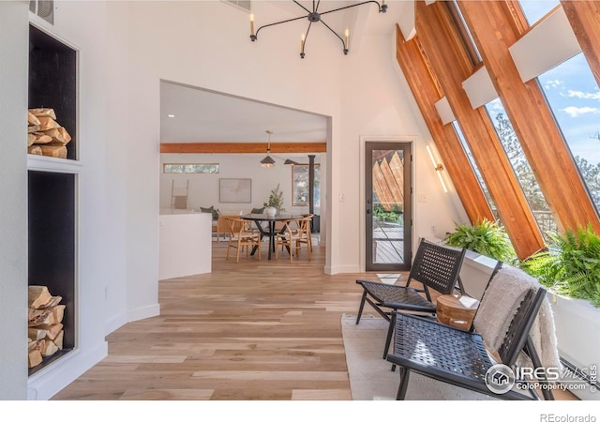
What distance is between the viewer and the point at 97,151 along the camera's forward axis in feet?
7.50

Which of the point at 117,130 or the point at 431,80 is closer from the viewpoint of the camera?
the point at 117,130

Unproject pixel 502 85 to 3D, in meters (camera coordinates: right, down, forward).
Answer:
(1.60, -0.99, 2.40)

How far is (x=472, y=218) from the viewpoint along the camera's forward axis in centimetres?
453

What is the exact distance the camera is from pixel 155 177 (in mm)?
3113

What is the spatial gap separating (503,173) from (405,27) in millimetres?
2465

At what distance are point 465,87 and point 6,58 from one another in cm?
360

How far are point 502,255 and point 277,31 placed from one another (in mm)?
4131

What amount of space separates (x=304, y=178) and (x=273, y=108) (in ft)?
18.0

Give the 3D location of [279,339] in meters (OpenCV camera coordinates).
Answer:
(-0.17, 1.10, 2.62)

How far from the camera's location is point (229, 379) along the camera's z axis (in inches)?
79.9

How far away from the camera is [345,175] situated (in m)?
4.99

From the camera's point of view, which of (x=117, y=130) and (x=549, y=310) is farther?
(x=117, y=130)

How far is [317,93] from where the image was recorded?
4.66 meters

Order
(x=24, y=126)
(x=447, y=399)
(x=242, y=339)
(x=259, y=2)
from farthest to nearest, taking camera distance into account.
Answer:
1. (x=259, y=2)
2. (x=242, y=339)
3. (x=447, y=399)
4. (x=24, y=126)

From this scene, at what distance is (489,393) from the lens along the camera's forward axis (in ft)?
4.69

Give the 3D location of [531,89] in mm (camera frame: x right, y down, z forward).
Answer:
(1792, -941, 2357)

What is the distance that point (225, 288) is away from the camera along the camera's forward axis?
409cm

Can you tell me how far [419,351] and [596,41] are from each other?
195 centimetres

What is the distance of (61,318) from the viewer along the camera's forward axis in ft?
6.70

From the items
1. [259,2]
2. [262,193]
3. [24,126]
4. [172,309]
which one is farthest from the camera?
[262,193]

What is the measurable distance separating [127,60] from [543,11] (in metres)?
3.48

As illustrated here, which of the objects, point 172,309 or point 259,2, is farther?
point 259,2
